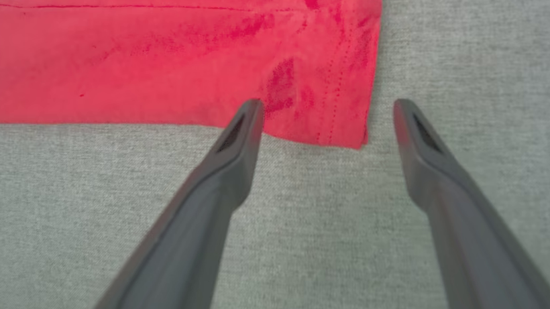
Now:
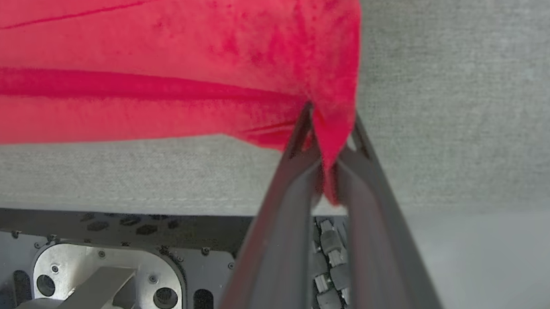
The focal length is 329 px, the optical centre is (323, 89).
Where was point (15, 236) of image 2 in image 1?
out of view
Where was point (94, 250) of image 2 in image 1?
out of view
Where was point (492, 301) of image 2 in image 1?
out of view
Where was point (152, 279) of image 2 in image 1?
out of view
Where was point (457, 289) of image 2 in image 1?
out of view
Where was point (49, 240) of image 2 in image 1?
out of view
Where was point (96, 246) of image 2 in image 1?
out of view
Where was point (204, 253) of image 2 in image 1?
out of view
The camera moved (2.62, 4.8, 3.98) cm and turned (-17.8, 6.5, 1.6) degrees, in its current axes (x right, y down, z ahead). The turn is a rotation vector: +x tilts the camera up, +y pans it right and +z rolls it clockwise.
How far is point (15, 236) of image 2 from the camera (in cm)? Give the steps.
Match in image 1: out of view, so can't triangulate
Depth by eye ~ 35.0 cm
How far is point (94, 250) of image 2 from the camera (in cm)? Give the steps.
Match in image 1: out of view, so can't triangulate
Depth by eye ~ 34.2 cm
